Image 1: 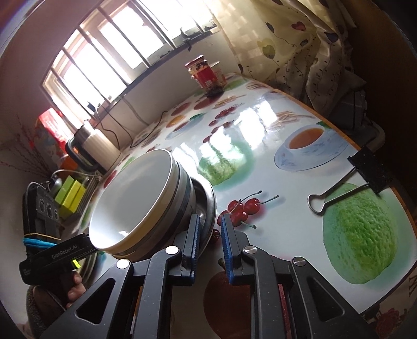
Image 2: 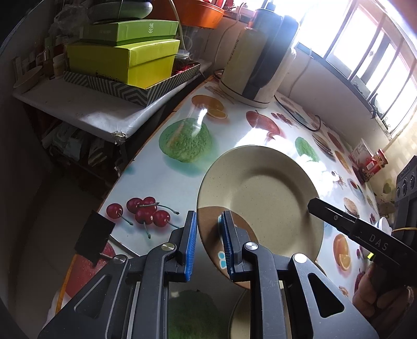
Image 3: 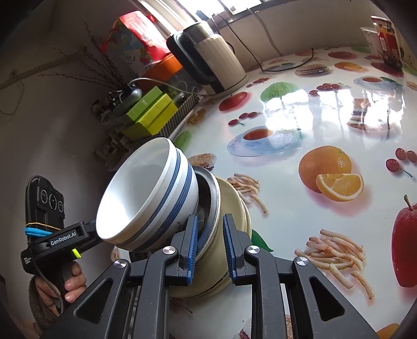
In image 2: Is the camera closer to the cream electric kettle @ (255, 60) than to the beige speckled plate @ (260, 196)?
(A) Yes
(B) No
B
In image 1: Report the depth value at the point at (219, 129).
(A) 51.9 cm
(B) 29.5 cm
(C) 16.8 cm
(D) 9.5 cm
B
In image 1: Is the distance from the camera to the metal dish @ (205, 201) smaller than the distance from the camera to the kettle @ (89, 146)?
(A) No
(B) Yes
B
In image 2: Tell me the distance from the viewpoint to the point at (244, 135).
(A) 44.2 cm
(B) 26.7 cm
B
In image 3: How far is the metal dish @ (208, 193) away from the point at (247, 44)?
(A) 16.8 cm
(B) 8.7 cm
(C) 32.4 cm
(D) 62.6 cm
D
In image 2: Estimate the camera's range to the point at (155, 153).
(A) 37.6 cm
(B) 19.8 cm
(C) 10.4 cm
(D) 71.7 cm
B
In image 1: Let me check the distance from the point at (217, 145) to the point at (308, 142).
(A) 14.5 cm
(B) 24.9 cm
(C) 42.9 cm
A
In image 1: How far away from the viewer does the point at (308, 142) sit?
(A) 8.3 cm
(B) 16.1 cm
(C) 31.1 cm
B
